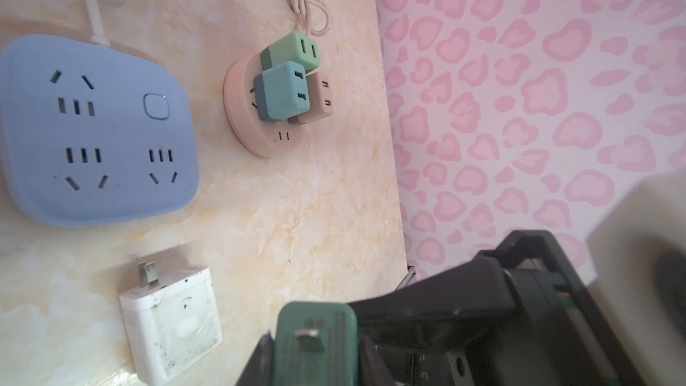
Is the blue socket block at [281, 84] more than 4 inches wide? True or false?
false
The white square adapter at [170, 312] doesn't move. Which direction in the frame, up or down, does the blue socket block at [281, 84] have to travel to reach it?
down
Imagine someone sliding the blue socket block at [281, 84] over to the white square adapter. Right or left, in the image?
left
